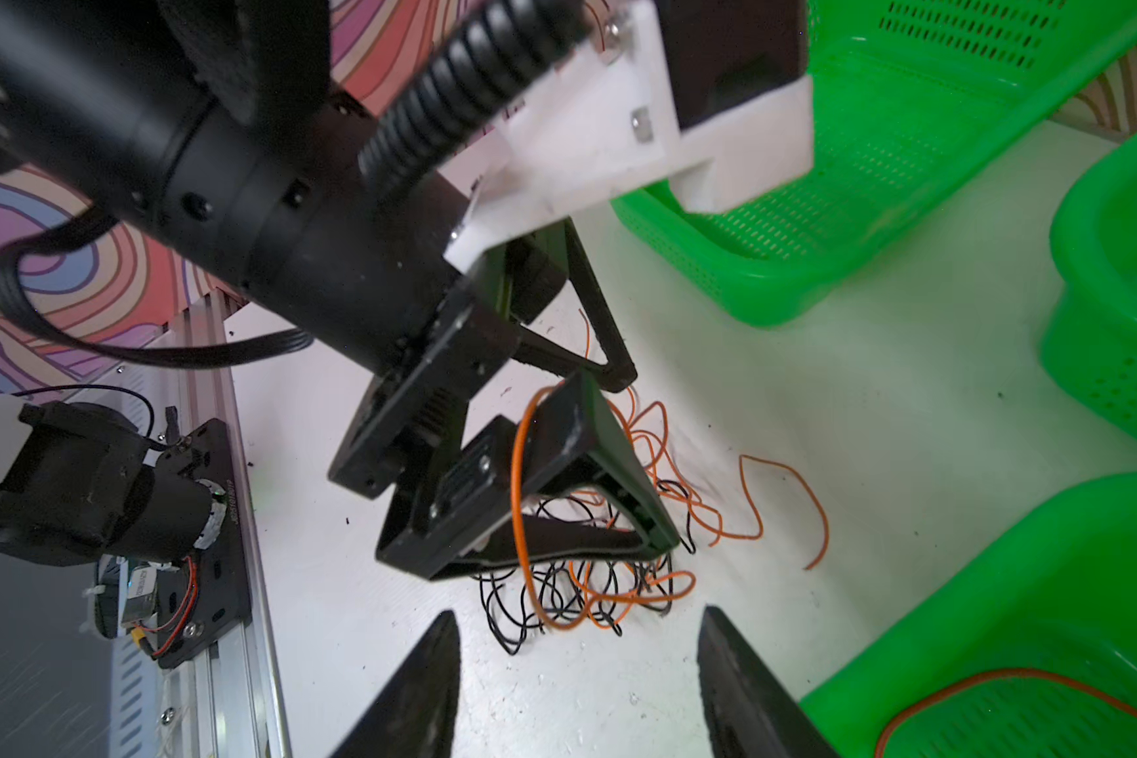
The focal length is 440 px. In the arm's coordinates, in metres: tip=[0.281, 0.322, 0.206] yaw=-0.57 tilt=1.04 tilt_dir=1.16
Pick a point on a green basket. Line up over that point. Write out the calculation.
Green basket: pixel (1092, 596)
Going straight down, the gripper lands at: (650, 656)
Error right in the picture ≈ 0.195 m
Error up in the picture ≈ 0.018 m
Picture right, in the arm's axes = (cos(yaw), sin(yaw)) = (cos(-0.57), sin(-0.57)) = (0.842, -0.540)
Picture up, in the arm's axes = (-sin(yaw), cos(yaw)) = (0.540, 0.842)
Move = error right × picture right + error up × picture up = 0.195 × (0.842, -0.540) + 0.018 × (0.540, 0.842) = (0.174, -0.090) m
New position = tip + move = (0.281, 0.322) + (0.174, -0.090) = (0.455, 0.232) m
Distance to move = √(0.174² + (-0.090)²) = 0.196 m
Lined up before moving (within 0.02 m)? 0.196 ≥ 0.02, so no
